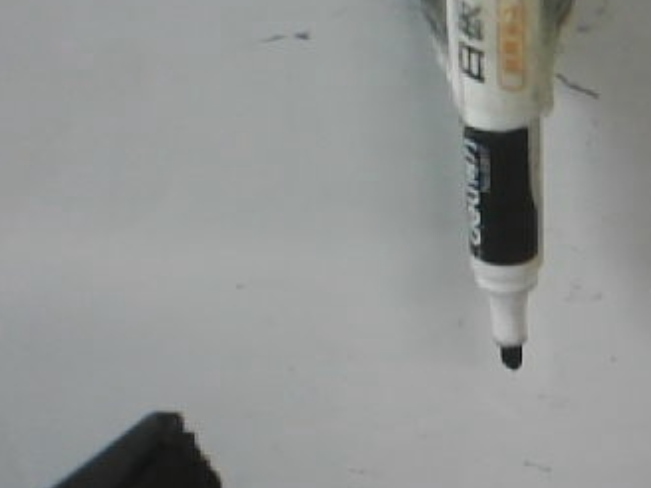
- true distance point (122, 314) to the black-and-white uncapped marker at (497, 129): 10.9 centimeters
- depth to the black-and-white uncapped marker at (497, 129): 17.6 centimeters
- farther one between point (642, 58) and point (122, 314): Point (122, 314)
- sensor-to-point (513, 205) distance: 18.2 centimeters
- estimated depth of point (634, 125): 20.2 centimeters
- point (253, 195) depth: 21.9 centimeters
